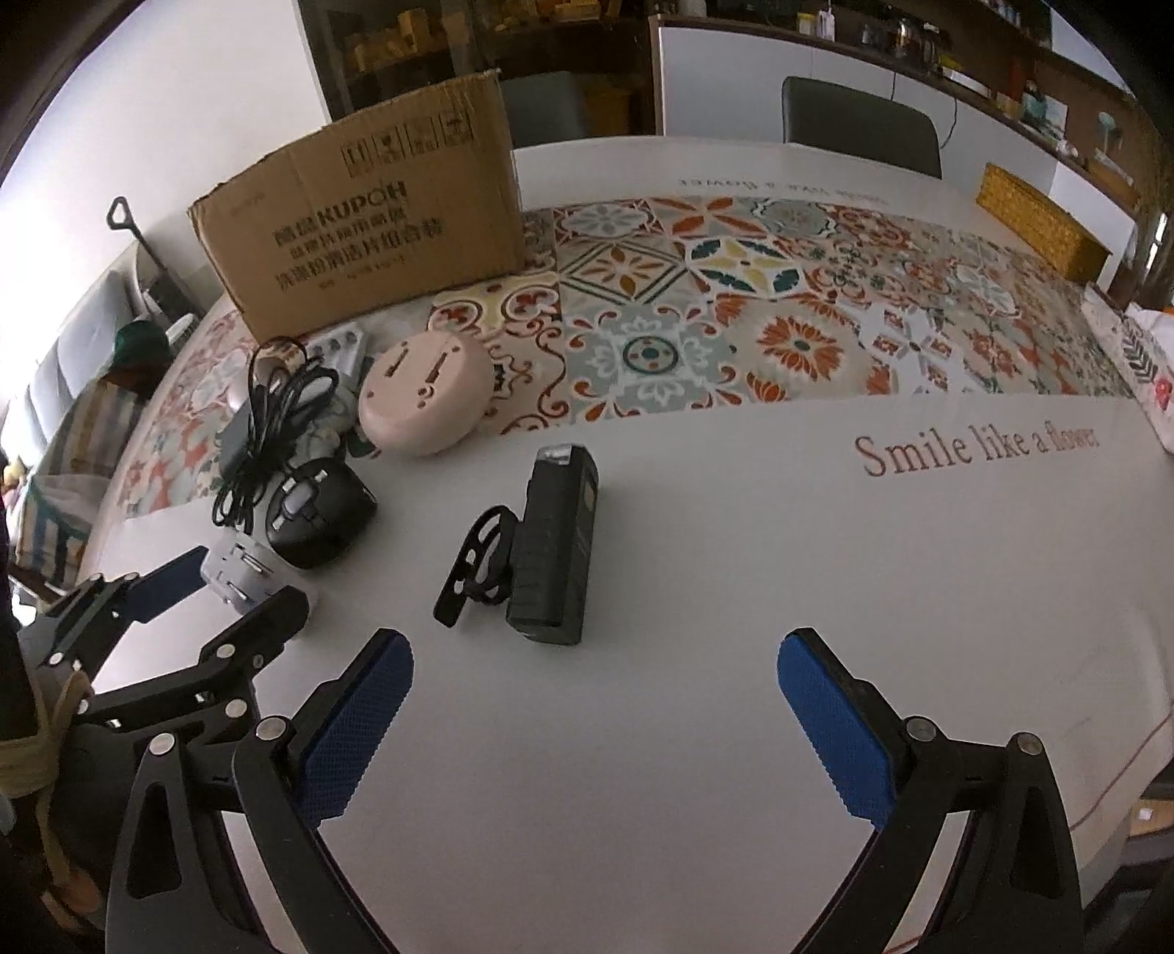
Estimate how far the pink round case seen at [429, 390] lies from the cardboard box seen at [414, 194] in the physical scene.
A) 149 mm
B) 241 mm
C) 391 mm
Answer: A)
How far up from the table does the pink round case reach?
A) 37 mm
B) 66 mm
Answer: A)
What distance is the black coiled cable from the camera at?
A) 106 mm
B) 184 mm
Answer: B)
